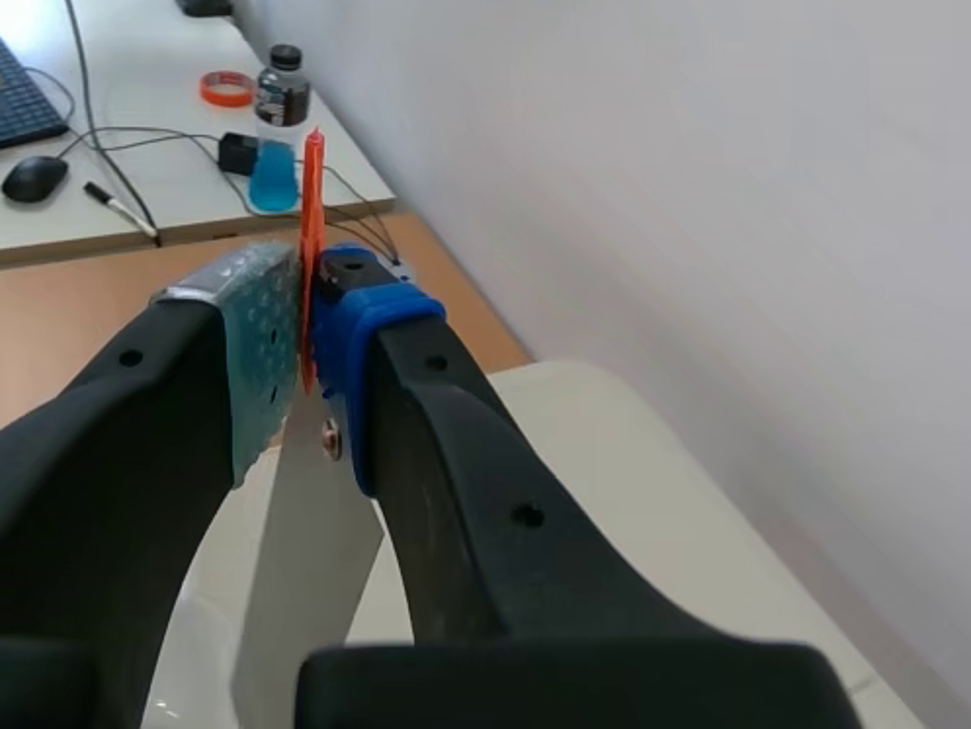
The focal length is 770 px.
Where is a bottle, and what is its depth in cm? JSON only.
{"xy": [284, 92], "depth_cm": 93.5}
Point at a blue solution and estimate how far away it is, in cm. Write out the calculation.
Location: (272, 190)
Opposite edges: (273, 141), (273, 210)
Span in the image = 210 - 141 = 69 px
Real span ≈ 9.2 cm
Depth = focal length × real span / span in the image = 770 × 9.2 / 69 = 102.7 cm
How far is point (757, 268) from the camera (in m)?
0.620
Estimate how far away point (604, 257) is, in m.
0.779
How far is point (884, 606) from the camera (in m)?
0.561
